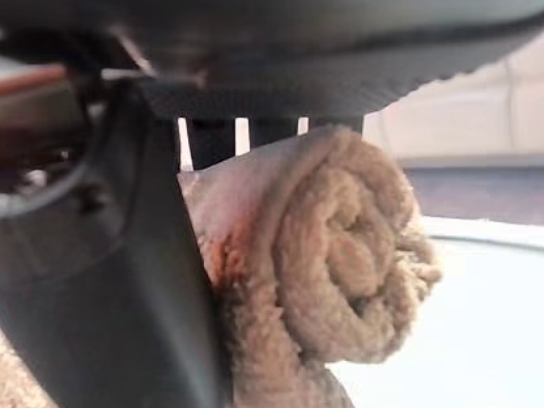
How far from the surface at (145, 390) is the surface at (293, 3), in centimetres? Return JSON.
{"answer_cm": 7.5}
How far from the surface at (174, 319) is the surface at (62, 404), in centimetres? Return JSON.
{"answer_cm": 2.9}
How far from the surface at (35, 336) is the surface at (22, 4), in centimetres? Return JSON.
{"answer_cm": 5.3}
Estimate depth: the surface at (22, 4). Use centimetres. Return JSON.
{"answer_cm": 5.1}
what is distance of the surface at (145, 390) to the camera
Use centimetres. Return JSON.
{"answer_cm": 7.8}
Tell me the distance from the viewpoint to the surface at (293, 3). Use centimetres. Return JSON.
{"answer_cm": 5.3}
